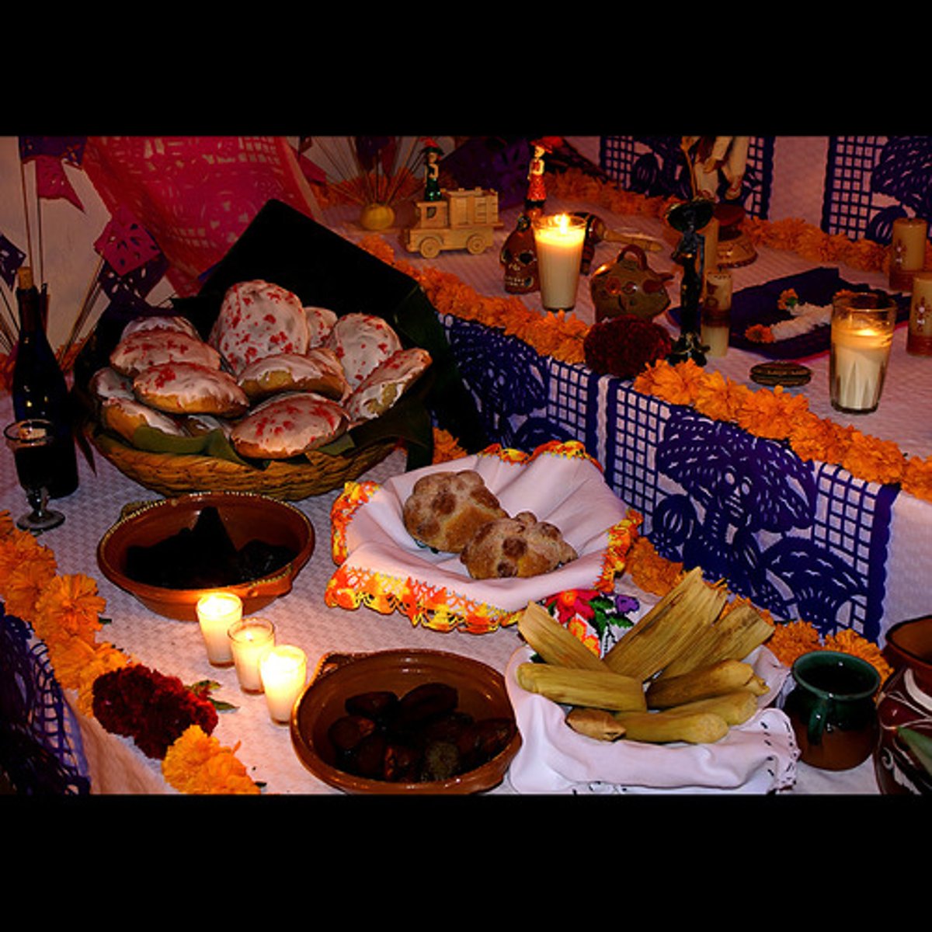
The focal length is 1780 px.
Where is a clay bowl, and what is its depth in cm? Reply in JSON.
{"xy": [399, 680], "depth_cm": 179.5}
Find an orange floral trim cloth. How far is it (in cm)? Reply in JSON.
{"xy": [447, 583], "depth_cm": 188.5}
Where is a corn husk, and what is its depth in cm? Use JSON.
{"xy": [582, 686], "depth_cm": 170.1}
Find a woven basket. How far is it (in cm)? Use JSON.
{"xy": [238, 474], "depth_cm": 207.6}
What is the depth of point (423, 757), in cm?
167.2
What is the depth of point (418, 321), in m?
2.359
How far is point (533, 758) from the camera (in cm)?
167.9
